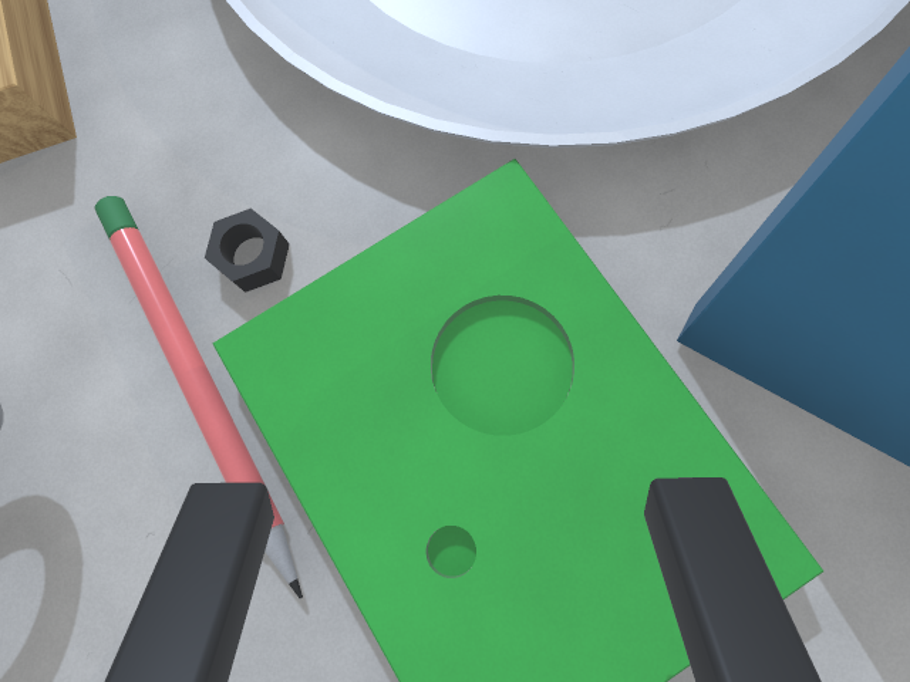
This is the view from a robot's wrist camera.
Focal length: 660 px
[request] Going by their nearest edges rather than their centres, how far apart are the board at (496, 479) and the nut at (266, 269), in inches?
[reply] 0.5 inches
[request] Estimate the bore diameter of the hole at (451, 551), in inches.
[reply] 0.5 inches
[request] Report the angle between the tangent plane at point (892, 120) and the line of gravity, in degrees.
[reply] 11 deg
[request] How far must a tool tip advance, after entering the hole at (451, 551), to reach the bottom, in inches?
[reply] 0.2 inches
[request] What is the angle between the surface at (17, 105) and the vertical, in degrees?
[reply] 0 deg
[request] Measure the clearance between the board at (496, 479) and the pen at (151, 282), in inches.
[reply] 0.3 inches
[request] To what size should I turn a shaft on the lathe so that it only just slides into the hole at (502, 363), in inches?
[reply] 1.4 inches
